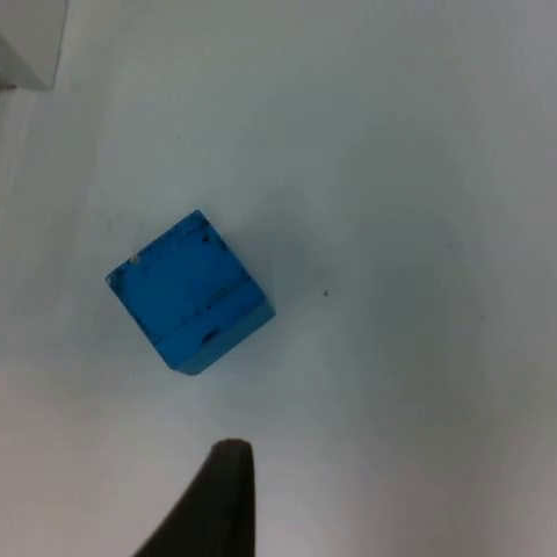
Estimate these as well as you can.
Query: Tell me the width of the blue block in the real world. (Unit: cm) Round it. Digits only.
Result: 5
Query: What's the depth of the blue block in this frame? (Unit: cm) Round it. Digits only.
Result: 29
